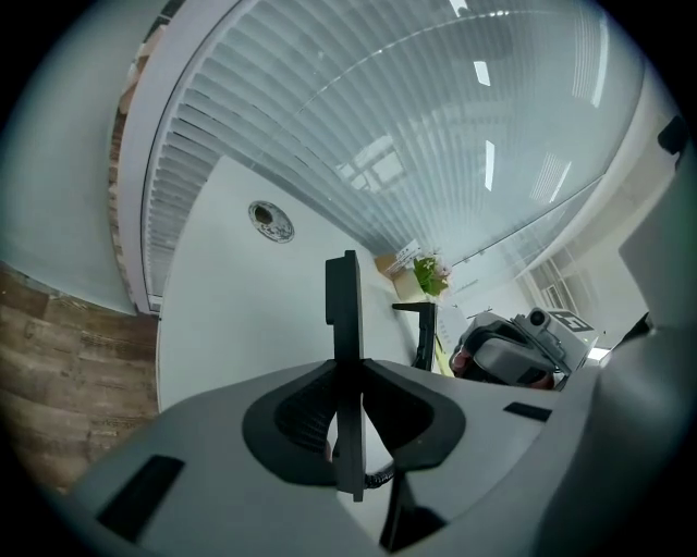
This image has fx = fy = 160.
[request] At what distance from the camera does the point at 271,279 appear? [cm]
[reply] 16.3
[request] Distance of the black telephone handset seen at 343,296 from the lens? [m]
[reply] 0.111
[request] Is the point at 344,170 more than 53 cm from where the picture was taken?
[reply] nope
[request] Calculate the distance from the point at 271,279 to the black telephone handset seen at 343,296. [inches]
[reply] 3.7
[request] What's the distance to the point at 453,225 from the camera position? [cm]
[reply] 51.7
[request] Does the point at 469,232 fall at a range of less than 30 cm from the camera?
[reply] nope
